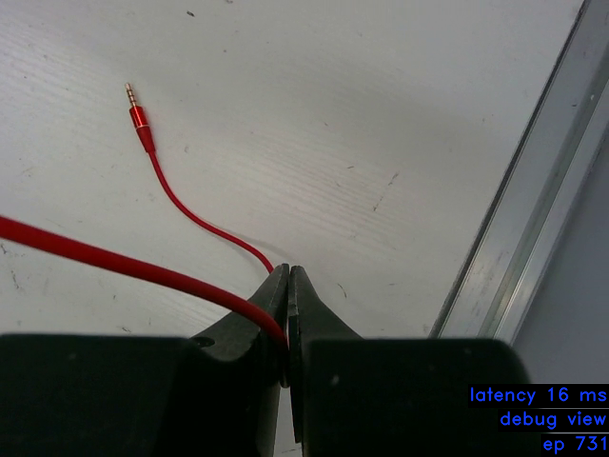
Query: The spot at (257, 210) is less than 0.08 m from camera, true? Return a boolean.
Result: false
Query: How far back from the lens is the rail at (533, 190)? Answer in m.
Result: Depth: 0.211 m.
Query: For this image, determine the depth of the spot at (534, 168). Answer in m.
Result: Approximately 0.209 m.
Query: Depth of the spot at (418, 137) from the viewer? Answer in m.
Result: About 0.202 m.
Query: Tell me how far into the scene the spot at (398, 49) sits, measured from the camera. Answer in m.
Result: Its depth is about 0.202 m.
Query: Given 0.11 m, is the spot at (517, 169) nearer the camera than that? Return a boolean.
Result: false
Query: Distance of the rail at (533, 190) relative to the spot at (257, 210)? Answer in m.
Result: Just about 0.157 m.
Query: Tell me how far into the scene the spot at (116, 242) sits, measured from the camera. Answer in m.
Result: About 0.200 m.
